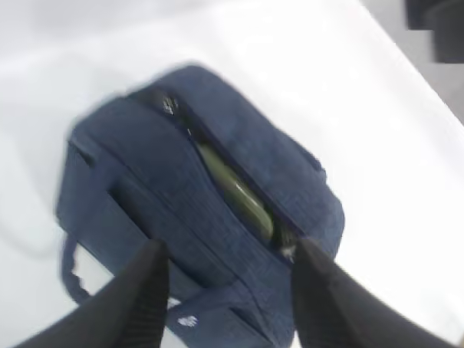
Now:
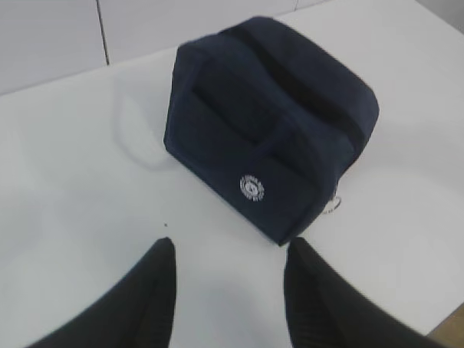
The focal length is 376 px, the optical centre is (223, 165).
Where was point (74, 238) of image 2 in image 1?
out of view
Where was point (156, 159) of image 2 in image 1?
[44, 239]
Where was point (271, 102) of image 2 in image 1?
[232, 258]
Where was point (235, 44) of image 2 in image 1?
[182, 156]
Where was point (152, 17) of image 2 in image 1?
[40, 17]
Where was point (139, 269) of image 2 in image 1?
on the gripper
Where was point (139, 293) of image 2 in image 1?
on the gripper
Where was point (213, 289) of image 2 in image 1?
out of view
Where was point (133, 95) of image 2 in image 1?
[8, 130]
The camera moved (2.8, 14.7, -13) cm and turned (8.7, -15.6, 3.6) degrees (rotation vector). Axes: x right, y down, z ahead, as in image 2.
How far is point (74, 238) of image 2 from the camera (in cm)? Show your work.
Same point in image 1: out of view, so can't triangulate
Estimated depth ≈ 45.1 cm
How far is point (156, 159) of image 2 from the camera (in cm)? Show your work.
Same point in image 1: (44, 239)
Lens distortion: small
With the camera's turn undone = (44, 239) rotated by (-8.7, 15.6, -3.6) degrees = (159, 300)
Disparity in y = 300 − 159 = 141 px
Pixels from centre = 300 − 165 = 135 px
Depth = (focal length × move down − pixels from centre × move ahead) ÷ disparity = (376 × 14.7 − 135 × (-13)) ÷ 141 = (5527.2 − (-1755)) ÷ 141 = 7282.2 ÷ 141 = 51.6 cm
